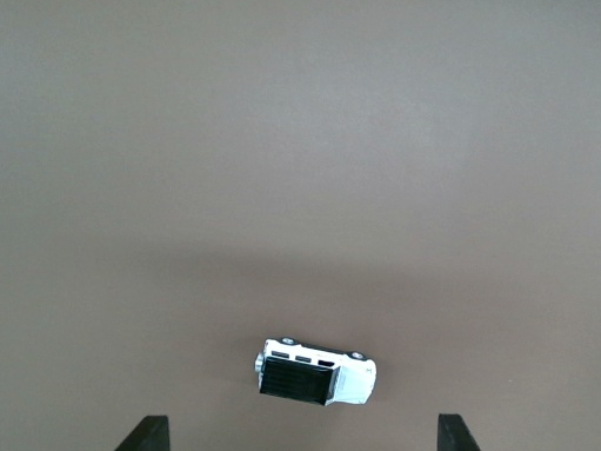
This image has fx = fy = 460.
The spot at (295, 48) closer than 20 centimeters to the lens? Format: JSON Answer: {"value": false}
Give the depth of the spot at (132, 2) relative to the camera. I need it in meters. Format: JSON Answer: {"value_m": 0.485}
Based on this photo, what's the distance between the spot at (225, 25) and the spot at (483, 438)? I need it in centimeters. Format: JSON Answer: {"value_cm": 53.8}
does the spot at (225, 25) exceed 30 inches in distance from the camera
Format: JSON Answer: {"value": false}
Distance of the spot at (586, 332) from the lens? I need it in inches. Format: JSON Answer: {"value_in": 19.1}
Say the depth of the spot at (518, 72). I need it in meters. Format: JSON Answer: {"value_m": 0.463}
